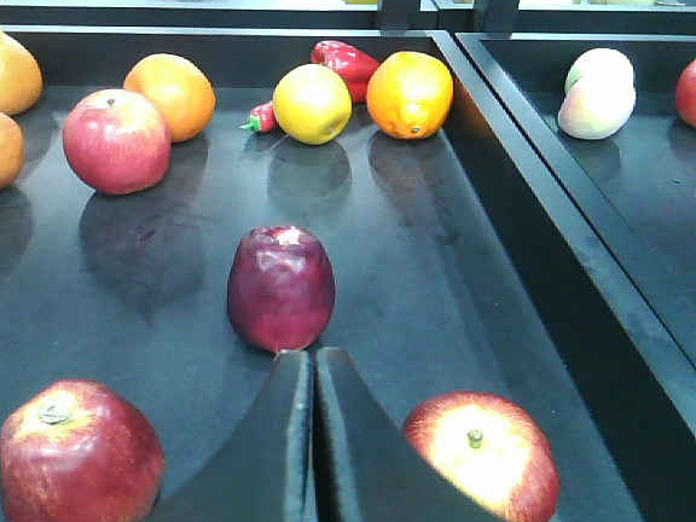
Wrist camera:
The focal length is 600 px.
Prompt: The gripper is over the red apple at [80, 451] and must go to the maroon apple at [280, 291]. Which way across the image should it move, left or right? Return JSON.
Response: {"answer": "right"}

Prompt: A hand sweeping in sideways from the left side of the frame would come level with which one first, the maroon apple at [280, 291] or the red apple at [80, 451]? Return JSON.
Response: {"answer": "the red apple"}

